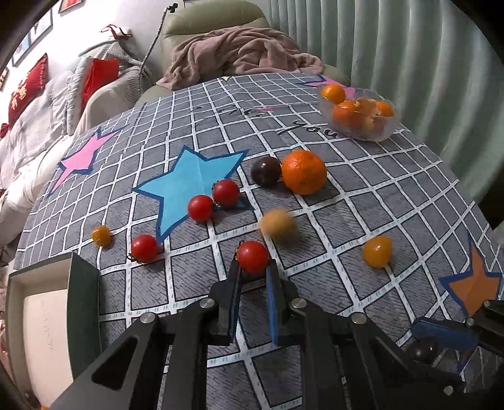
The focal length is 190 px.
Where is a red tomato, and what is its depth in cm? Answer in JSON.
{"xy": [252, 256], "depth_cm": 11.2}
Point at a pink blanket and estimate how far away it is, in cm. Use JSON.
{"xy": [237, 50], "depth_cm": 60.5}
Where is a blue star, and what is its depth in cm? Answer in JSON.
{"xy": [193, 174], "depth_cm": 19.1}
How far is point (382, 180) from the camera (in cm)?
17.1
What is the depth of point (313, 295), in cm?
11.5
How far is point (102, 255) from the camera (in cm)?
13.8
